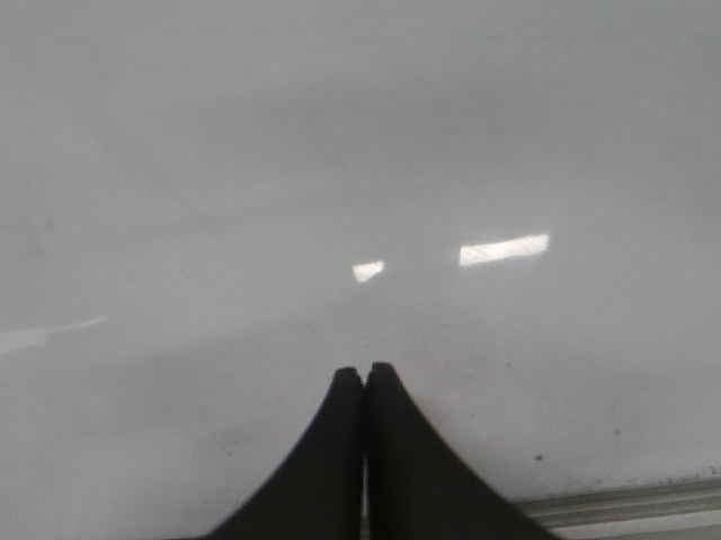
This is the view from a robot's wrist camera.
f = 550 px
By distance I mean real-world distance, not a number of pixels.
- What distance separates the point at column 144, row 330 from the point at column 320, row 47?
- 4.3 inches
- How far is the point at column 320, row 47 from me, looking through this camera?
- 6.9 inches
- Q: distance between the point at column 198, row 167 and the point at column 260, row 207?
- 0.9 inches
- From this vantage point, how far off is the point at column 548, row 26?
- 6.7 inches
